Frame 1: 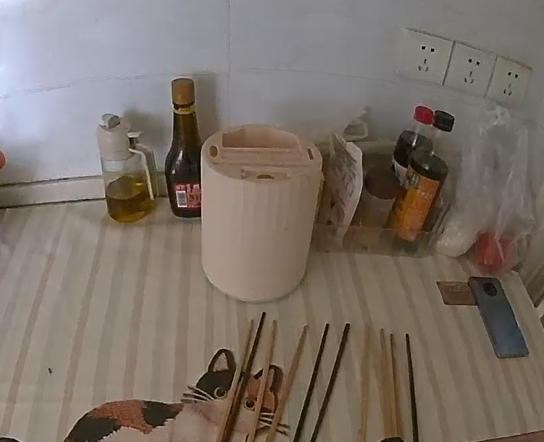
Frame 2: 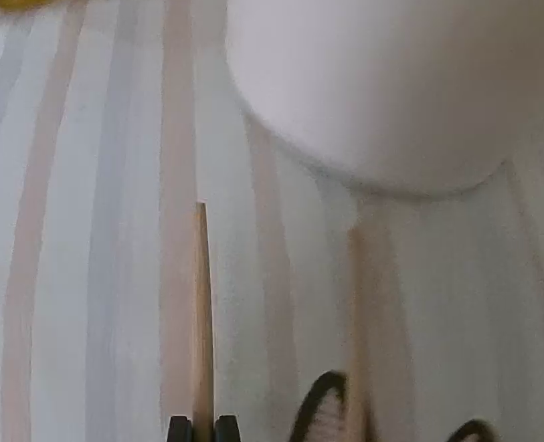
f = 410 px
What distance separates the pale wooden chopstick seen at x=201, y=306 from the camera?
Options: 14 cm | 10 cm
14 cm
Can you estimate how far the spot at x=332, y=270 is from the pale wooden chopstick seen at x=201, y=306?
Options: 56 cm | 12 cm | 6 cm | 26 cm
6 cm
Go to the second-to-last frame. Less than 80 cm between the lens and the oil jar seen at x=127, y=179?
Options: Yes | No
Yes
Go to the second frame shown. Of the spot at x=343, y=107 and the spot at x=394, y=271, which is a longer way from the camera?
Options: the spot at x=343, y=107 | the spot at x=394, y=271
the spot at x=394, y=271
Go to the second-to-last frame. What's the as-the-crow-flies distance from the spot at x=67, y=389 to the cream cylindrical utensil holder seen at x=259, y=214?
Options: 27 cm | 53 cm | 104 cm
27 cm
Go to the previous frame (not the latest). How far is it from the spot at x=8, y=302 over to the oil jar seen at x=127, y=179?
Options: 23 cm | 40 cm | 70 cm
23 cm
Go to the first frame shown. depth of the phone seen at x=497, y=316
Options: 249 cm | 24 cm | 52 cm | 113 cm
52 cm
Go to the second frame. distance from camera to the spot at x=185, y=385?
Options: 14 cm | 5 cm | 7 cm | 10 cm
14 cm
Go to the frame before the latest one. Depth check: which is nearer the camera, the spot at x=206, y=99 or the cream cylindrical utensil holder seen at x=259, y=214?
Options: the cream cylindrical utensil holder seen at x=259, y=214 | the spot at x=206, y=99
the cream cylindrical utensil holder seen at x=259, y=214
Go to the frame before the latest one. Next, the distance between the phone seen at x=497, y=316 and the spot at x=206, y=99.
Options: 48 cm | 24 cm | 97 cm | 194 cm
48 cm
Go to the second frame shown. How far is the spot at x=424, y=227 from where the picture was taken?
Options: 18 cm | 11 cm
18 cm
